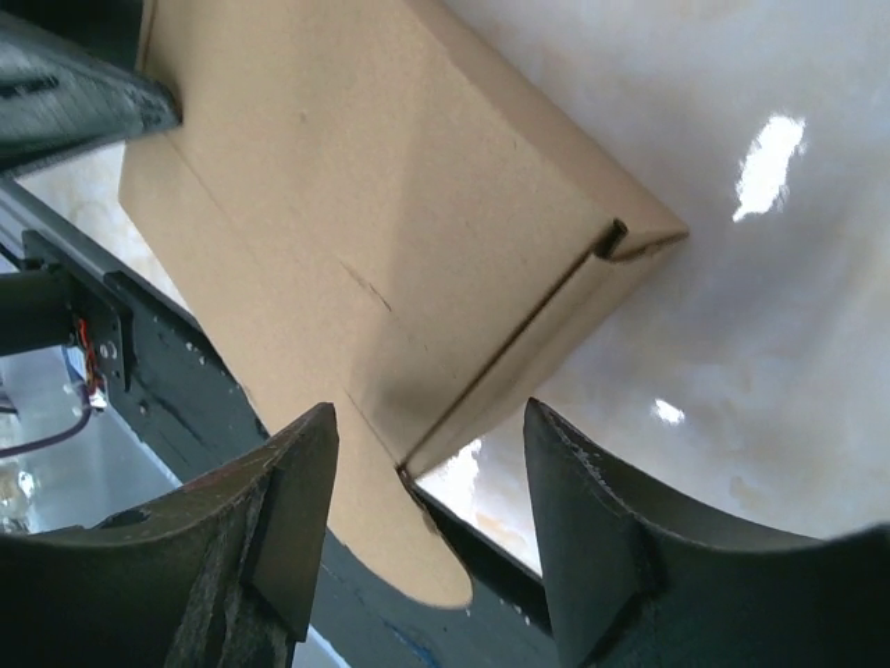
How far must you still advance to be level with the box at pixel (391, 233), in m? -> 0.027 m
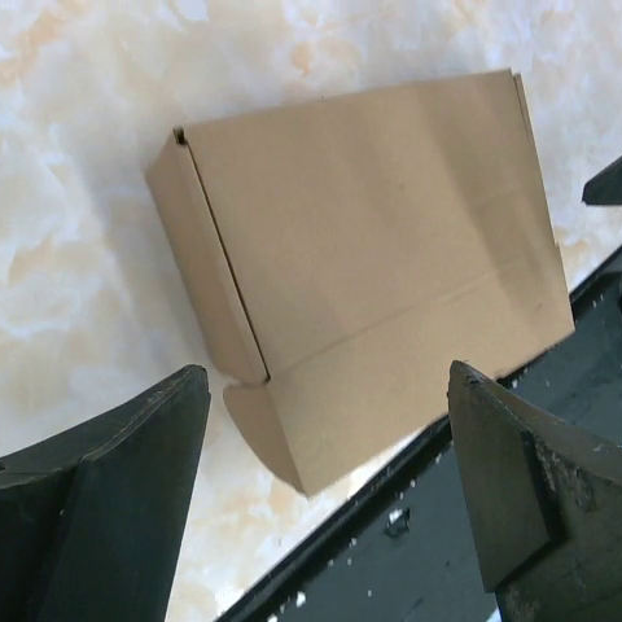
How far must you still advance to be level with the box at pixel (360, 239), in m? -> 0.073 m
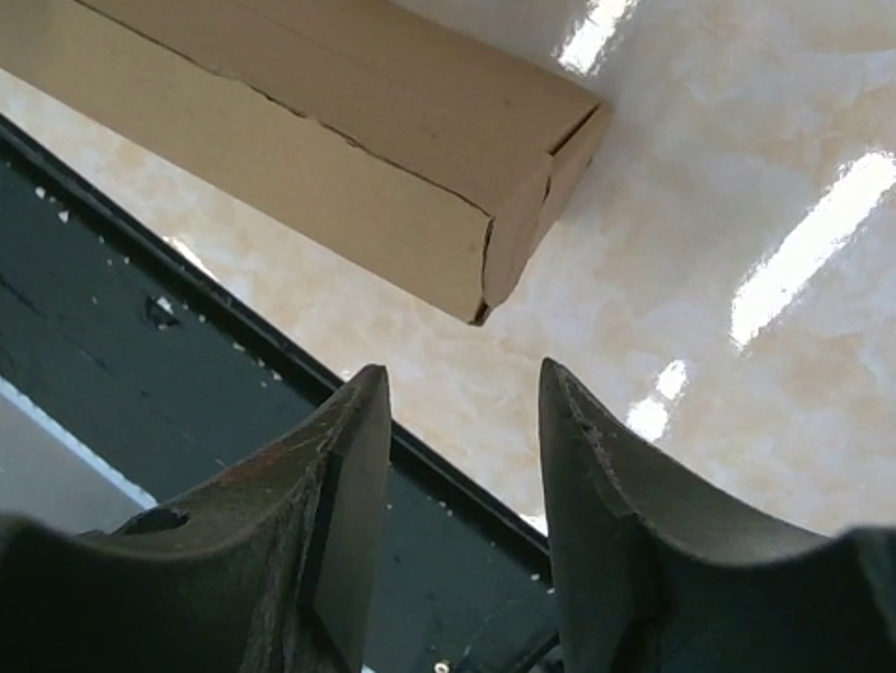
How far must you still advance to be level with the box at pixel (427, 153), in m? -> 0.046 m
